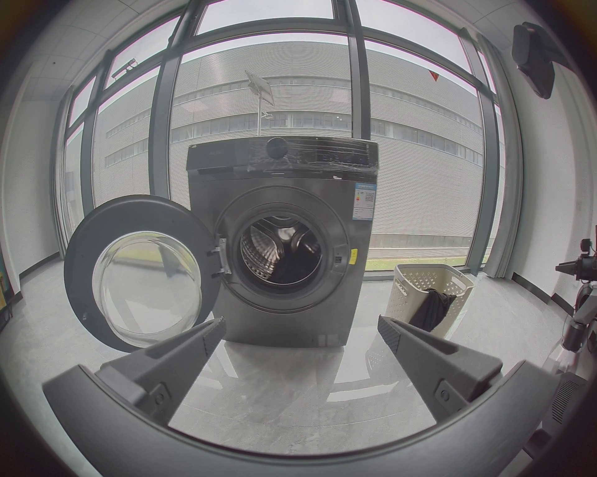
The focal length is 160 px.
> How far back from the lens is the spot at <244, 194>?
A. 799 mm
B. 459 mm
B
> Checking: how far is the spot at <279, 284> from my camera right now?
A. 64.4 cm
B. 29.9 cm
A
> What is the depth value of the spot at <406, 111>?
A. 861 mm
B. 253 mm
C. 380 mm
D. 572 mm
A
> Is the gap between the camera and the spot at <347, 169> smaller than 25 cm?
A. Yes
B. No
B
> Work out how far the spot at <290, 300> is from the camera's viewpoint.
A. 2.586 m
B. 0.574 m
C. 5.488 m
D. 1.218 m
B
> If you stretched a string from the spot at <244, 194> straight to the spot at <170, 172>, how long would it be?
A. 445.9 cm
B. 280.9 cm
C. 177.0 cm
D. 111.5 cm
D
